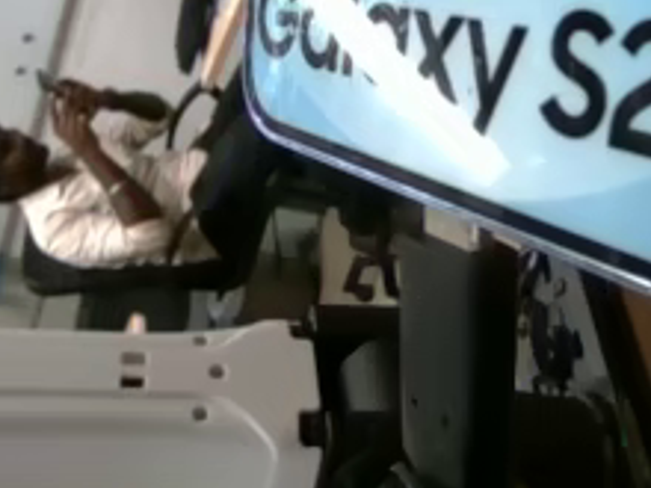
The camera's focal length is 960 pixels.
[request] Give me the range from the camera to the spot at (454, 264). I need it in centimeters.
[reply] Its depth is about 9 cm.
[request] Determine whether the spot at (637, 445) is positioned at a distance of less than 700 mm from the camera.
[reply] Yes.
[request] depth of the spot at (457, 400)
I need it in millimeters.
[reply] Somewhere near 87 mm.
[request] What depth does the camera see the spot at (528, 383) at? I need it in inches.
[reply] 19 in from the camera.
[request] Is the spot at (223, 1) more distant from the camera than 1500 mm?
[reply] Yes.
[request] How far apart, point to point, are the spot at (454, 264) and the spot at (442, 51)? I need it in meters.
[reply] Around 0.02 m, point to point.
